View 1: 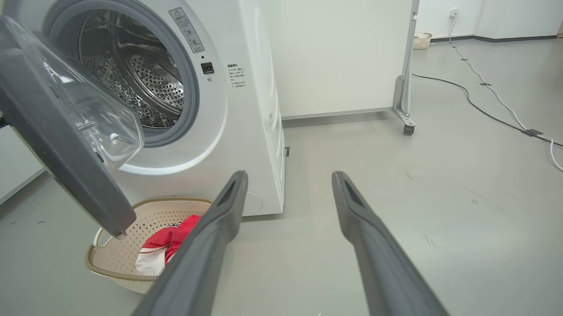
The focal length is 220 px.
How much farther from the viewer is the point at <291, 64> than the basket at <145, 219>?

approximately 33.8 cm

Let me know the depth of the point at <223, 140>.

approximately 54.0 cm

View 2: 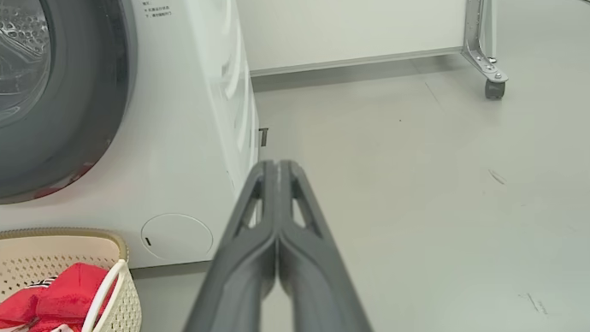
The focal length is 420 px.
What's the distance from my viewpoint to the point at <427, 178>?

approximately 86.6 cm

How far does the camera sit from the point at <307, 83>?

approximately 131.4 cm

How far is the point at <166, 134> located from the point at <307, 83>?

approximately 81.9 cm

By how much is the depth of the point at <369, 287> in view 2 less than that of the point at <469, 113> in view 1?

43.5 cm

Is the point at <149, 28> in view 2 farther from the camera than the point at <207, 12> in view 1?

yes

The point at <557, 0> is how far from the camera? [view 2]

approximately 161.8 cm

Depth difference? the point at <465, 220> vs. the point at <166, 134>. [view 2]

approximately 20.8 cm

